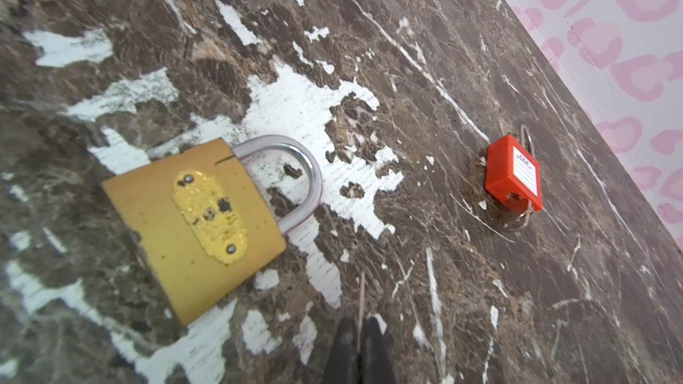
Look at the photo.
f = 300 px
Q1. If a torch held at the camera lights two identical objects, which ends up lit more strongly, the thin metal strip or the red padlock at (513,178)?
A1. The thin metal strip

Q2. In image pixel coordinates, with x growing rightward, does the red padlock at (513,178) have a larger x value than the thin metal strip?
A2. Yes

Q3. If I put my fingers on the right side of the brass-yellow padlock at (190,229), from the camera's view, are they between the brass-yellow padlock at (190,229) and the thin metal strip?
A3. Yes

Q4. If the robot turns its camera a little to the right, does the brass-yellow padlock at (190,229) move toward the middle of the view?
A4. No

